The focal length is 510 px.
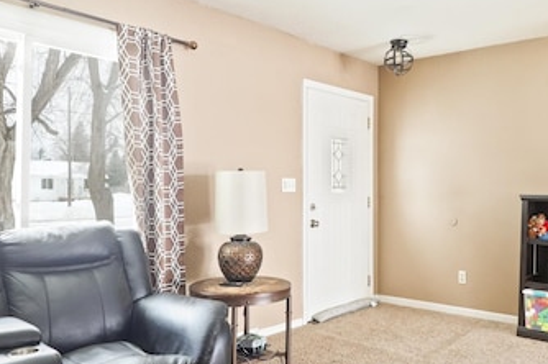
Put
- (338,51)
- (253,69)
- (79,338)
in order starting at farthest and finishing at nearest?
(338,51)
(253,69)
(79,338)

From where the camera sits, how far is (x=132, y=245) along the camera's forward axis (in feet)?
9.91

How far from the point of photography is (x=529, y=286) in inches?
150

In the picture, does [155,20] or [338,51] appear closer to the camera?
[155,20]

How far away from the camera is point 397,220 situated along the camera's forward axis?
5.11 meters

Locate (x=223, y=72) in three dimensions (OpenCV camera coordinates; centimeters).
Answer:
(-35, -80, 384)

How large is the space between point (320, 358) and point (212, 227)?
1.19 metres

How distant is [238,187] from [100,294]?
3.19ft

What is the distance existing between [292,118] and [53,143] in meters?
1.89

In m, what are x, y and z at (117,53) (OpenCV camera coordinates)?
(-0.92, -0.77, 3.23)

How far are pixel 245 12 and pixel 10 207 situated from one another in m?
2.03

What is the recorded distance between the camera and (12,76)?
9.73 ft

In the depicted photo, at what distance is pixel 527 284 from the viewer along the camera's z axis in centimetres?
381

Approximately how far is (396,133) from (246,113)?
5.97ft

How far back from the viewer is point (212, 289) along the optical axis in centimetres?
309

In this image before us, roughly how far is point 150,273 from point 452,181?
2.87 meters

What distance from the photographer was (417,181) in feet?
16.1

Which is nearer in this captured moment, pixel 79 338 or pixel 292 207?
pixel 79 338

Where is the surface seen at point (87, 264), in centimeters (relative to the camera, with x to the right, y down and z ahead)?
(-95, 43, 283)

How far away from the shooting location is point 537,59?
4.11m

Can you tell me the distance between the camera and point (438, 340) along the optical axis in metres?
3.84

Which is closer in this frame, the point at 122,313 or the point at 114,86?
the point at 122,313

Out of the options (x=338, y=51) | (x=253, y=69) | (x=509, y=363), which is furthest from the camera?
(x=338, y=51)
